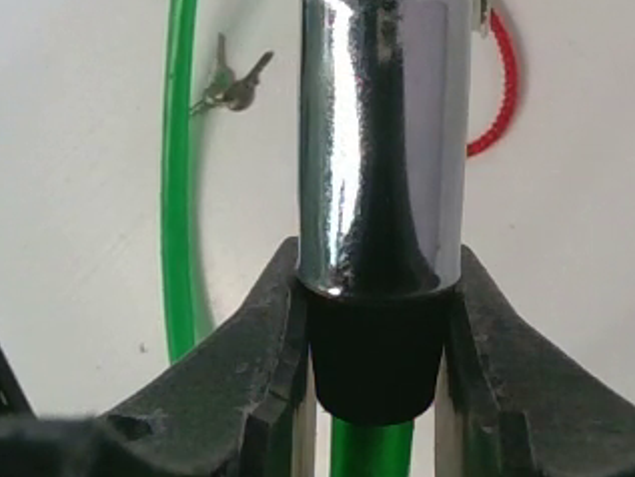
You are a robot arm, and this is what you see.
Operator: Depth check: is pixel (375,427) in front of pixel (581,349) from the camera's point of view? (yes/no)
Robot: yes
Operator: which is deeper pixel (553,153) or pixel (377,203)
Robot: Pixel (553,153) sits farther back.
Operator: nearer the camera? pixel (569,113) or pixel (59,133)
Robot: Pixel (569,113) is the nearer one.
